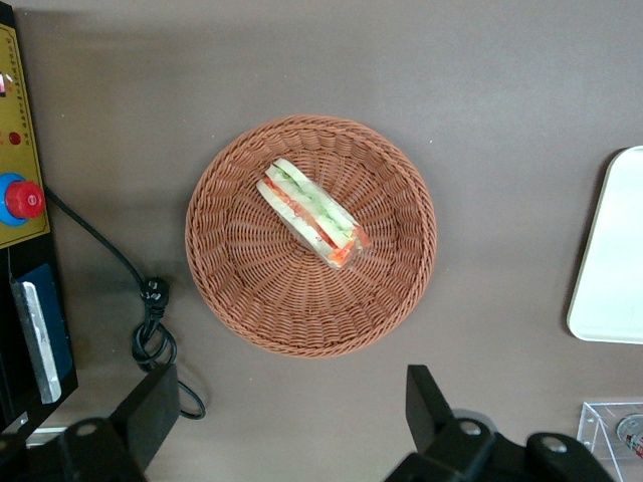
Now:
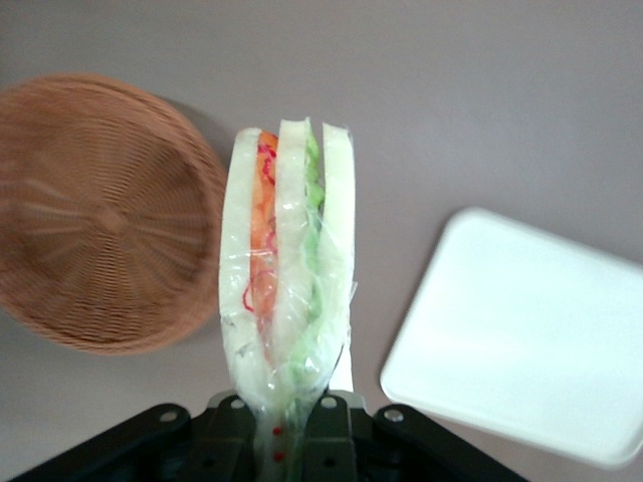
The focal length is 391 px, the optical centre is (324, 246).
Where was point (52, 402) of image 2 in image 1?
[276, 414]
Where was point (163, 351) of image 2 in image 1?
[365, 346]
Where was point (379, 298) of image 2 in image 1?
[553, 250]
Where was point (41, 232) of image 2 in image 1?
[251, 265]
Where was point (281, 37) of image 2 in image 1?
[429, 40]
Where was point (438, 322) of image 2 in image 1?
[613, 258]
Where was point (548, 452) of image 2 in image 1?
out of view
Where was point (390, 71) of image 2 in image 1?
[530, 42]
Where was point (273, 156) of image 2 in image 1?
moved
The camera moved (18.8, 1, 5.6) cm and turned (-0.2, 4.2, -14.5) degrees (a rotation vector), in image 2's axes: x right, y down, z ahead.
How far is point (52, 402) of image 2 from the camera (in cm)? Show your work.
Same point in image 1: (276, 414)
Lens distortion: small
Corrected for the turn = (276, 414) rotated by (0.2, -4.2, 14.5) degrees = (206, 394)
Parallax in x = 206 - 52 = 154 px
Pixels from centre = 206 - 324 = -118 px
Depth = (focal length × move right - pixels from centre × move ahead) / parallax = (391 × 18.8 - (-118) × 5.6) / 154 = (7350.8 - (-660.8)) / 154 = 8011.6 / 154 = 52.0 cm
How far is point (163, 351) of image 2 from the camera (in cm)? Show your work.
Same point in image 1: (365, 346)
Lens distortion: small
Corrected for the turn = (365, 346) rotated by (0.2, -4.2, 14.5) degrees = (310, 348)
Parallax in x = 310 - 163 = 147 px
Pixels from centre = 310 - 324 = -14 px
Depth = (focal length × move right - pixels from centre × move ahead) / parallax = (391 × 18.8 - (-14) × 5.6) / 147 = (7350.8 - (-78.4)) / 147 = 7429.2 / 147 = 50.5 cm
